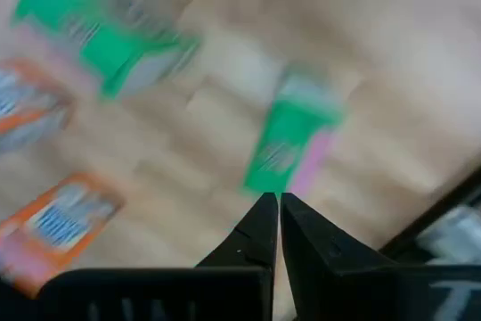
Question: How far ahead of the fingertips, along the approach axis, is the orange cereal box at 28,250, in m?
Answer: Approx. 0.126 metres.

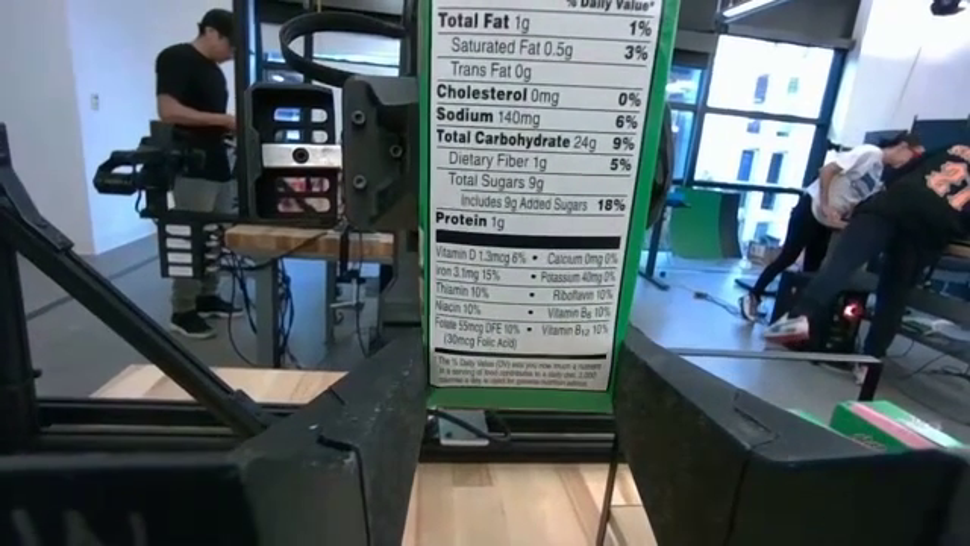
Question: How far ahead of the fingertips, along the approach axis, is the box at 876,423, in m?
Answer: Approx. 0.158 metres.

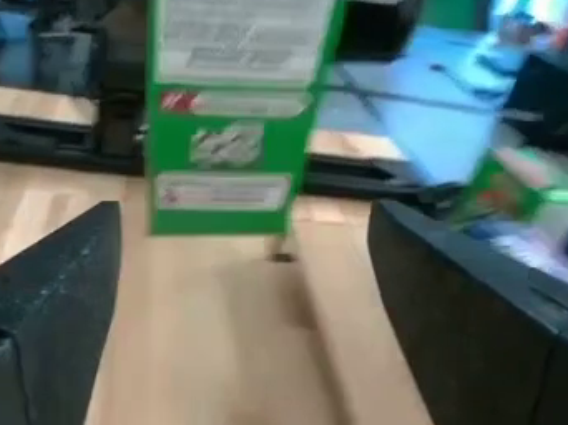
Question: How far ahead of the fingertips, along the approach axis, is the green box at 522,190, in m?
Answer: Approx. 0.256 metres.

